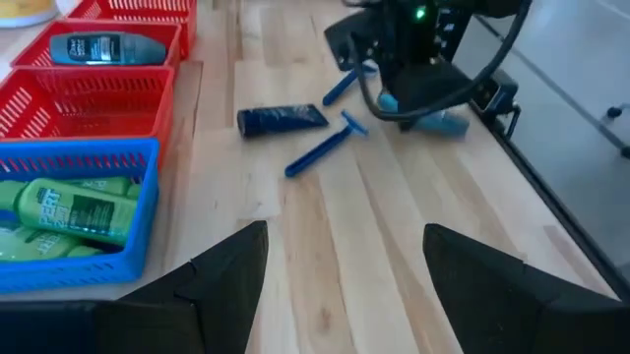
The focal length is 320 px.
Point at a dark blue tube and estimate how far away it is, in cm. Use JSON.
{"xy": [283, 119], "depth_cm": 36.2}
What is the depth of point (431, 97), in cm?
27.6
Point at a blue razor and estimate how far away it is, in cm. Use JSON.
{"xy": [324, 149], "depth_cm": 34.8}
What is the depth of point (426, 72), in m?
0.281
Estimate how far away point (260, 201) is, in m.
0.306
